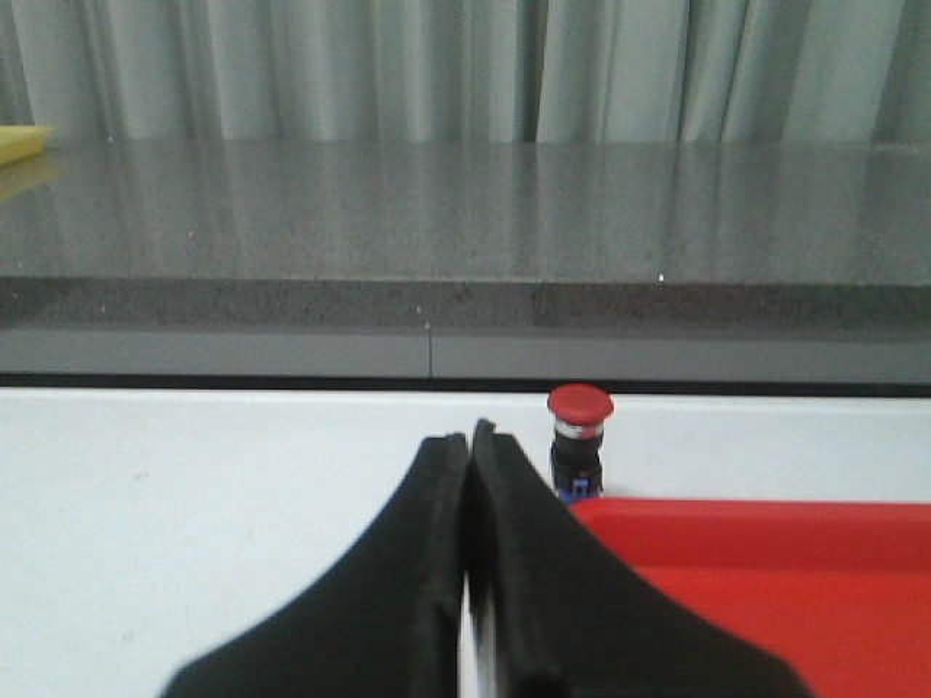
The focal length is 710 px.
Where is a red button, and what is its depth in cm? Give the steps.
Position in the image: (579, 403)
Edges: (547, 404), (613, 404)
Size in pixels = 613 - 547 = 66 px
Actual size ≈ 3.8 cm
Distance = focal length · actual size / size in pixels = 710 · 3.8 / 66 = 40.9 cm
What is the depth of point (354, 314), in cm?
55.9
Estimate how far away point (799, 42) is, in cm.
107.9
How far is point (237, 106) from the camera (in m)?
1.125
